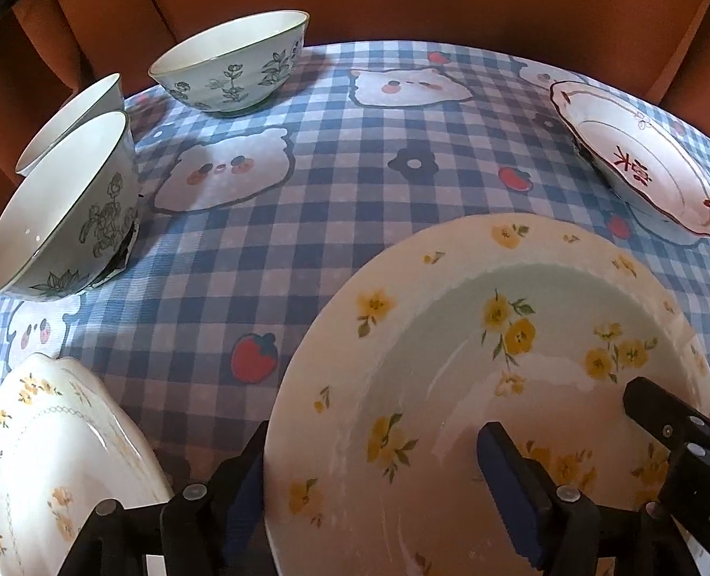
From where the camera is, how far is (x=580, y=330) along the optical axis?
119 mm

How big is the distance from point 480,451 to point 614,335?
0.083 metres

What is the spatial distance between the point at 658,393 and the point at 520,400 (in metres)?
0.063

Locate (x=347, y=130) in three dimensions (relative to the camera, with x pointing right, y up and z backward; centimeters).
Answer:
(-0.6, 10.9, -21.2)

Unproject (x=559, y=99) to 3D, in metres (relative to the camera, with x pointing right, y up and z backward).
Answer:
(0.147, 0.151, -0.187)

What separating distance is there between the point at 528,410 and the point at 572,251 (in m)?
0.070

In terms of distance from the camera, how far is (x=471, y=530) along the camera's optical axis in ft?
0.302

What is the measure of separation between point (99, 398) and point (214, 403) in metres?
0.053

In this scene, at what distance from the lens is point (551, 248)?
118mm

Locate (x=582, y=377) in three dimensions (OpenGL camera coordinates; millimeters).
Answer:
(100, -36, -117)

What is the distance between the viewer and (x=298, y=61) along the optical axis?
0.282m

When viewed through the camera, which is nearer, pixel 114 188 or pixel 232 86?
pixel 114 188

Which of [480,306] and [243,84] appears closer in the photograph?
[480,306]

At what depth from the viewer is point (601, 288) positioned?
11.3cm

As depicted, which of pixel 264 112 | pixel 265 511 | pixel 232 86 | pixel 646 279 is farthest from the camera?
pixel 264 112

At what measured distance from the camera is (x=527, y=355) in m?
0.122

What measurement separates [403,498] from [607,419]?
98 mm

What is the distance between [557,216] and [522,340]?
0.319ft

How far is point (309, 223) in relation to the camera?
17.3 cm

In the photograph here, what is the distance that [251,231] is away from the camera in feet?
0.571

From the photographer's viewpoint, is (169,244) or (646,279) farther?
(169,244)

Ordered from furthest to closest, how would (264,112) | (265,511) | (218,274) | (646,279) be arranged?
(264,112), (218,274), (646,279), (265,511)

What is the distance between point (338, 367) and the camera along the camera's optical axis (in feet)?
0.332
